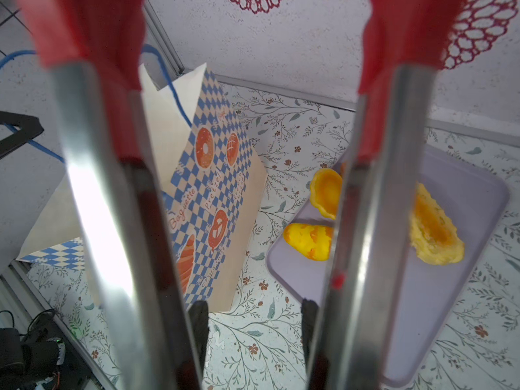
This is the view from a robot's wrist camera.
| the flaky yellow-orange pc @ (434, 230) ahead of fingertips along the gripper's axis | 21.7 cm |
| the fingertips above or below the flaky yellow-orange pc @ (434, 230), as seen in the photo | below |
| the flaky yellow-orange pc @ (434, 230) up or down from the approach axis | down |
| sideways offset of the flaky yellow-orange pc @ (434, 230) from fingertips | 28.5 cm right |
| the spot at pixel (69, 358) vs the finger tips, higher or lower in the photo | lower |
